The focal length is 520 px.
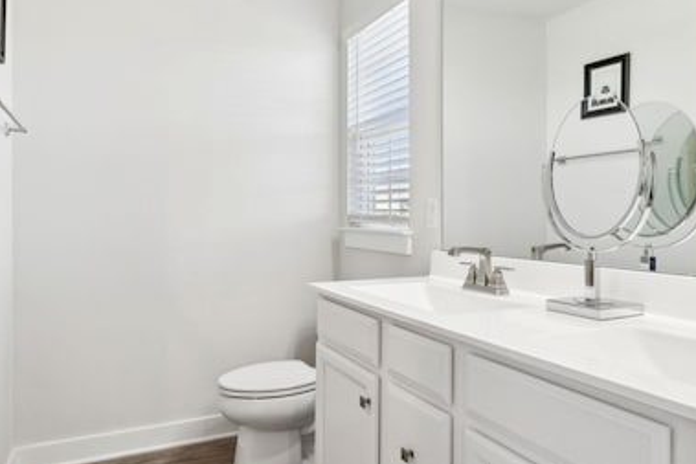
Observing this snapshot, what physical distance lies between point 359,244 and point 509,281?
3.29 ft

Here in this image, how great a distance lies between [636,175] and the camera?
148cm

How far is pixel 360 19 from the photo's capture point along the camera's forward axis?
2.65m

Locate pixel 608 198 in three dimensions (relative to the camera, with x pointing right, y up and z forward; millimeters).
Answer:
(741, 99, 1569)

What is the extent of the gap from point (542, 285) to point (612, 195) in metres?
0.35

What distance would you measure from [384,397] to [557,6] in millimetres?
1300

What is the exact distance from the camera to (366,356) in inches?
62.2

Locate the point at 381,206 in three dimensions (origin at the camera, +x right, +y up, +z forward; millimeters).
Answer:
(151, 131, 2575)

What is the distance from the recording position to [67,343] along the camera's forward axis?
232 centimetres

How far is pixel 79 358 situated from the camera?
2.35 metres

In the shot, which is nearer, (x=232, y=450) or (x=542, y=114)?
(x=542, y=114)

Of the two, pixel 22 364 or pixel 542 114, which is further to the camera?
pixel 22 364

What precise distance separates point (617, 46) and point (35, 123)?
7.45ft

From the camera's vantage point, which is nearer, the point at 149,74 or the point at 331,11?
the point at 149,74

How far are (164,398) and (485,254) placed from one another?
172 cm

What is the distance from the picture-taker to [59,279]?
229cm

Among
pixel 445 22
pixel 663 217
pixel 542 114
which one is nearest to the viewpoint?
pixel 663 217

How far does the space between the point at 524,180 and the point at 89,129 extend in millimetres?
1893

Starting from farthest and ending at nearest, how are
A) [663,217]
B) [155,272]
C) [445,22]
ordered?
[155,272] > [445,22] > [663,217]

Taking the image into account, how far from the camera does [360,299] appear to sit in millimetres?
1592

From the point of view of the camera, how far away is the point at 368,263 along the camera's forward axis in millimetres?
2657

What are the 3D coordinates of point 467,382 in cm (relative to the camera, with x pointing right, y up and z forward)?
(26, -33, 119)

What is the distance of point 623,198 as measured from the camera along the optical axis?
153 cm
